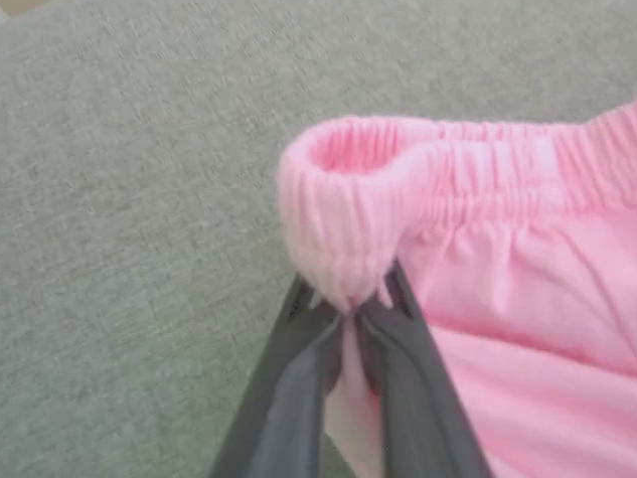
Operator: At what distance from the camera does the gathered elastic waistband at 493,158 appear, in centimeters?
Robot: 14.1 centimeters
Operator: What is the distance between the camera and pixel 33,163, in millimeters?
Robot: 160 millimeters
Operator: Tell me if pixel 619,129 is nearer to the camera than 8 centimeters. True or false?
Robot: false
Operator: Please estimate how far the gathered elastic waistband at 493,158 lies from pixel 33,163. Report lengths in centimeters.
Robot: 14.5 centimeters
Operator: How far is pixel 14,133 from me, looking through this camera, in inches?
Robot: 6.6 inches
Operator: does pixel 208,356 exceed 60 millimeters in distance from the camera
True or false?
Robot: true
